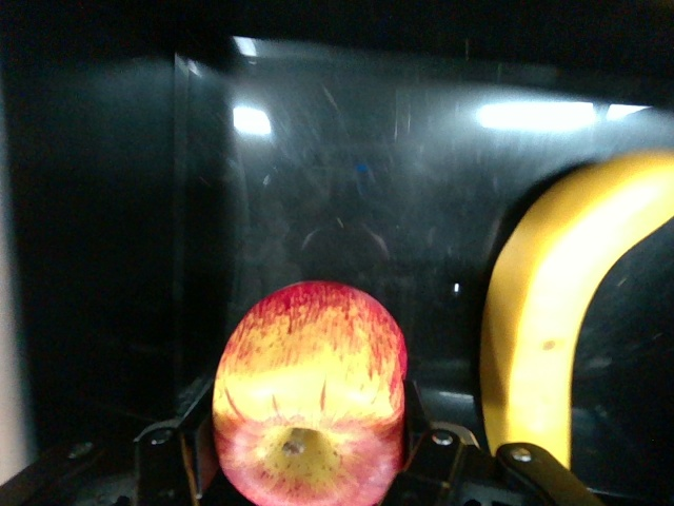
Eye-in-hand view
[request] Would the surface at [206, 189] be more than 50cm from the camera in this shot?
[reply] no
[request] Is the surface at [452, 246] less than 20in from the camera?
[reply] yes
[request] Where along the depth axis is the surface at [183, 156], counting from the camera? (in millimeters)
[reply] About 204mm from the camera.
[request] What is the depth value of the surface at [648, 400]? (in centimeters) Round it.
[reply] That's 22cm.
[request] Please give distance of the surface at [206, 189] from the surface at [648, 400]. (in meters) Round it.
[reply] About 0.26m, straight-line.
